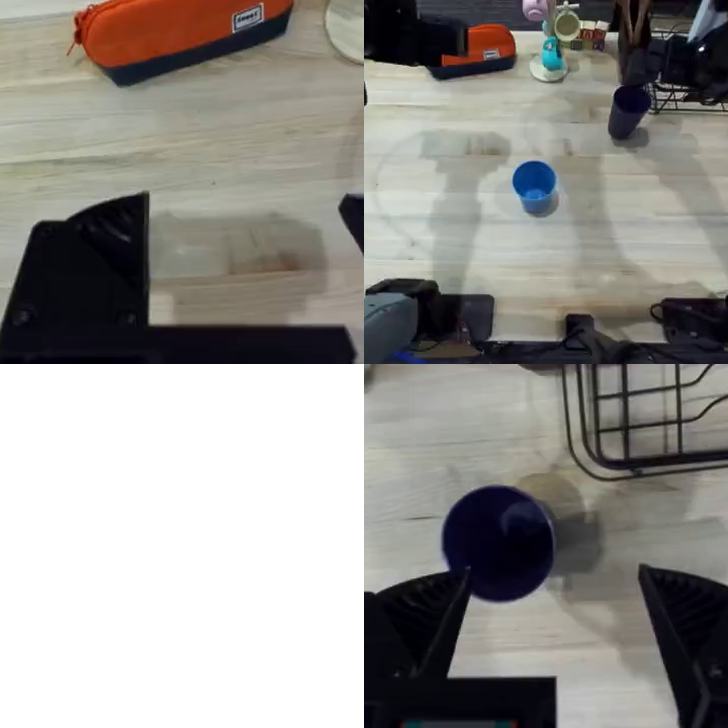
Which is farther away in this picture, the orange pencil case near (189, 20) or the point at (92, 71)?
the point at (92, 71)

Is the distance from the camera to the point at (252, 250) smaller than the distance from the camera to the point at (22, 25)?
yes

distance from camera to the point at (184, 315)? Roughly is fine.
435mm

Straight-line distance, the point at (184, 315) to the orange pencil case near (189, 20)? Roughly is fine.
301mm

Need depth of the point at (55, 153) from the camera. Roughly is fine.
477mm

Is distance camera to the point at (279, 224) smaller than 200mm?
no

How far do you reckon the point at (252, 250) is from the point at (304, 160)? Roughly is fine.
113mm

